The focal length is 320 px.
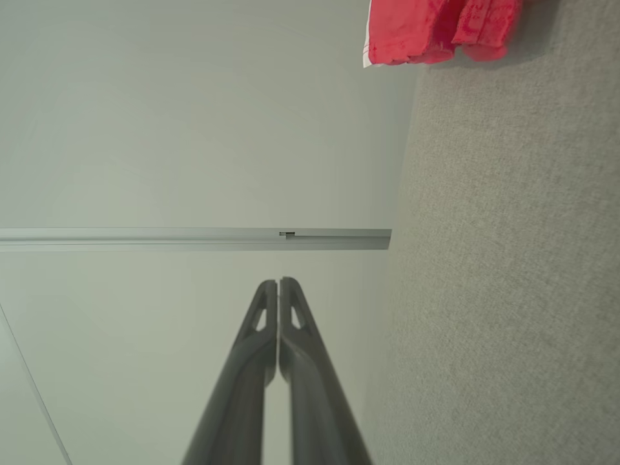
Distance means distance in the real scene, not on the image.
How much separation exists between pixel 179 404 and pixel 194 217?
60.6 centimetres

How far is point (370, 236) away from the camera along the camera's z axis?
769 mm

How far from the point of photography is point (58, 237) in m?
0.684

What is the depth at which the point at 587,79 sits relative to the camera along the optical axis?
0.157 meters

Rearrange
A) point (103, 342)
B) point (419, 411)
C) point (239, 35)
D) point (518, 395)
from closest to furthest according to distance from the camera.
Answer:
1. point (518, 395)
2. point (419, 411)
3. point (239, 35)
4. point (103, 342)

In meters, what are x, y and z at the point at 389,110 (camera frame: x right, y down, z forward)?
(0.153, -0.240, 0.672)

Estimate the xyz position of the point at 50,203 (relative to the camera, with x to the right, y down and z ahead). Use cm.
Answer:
(-59.0, -7.0, 66.2)

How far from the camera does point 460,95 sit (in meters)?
0.268

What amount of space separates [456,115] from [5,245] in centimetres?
94.8

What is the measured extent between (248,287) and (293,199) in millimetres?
250

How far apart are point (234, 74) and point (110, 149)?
0.303 m

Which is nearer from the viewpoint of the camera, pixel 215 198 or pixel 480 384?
pixel 480 384

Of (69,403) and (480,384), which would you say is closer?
(480,384)

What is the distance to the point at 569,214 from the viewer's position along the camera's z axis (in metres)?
0.160

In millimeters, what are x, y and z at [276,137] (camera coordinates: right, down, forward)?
(-72, -195, 667)

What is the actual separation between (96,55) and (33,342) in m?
0.770

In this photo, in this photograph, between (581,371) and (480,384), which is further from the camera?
(480,384)

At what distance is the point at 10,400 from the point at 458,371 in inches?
49.83

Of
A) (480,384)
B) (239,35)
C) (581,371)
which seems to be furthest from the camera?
(239,35)

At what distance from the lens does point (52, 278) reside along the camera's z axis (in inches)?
28.60

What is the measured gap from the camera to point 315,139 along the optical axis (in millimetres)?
676

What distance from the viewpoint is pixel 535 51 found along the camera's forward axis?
19.1cm

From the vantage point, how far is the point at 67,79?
23.27 inches
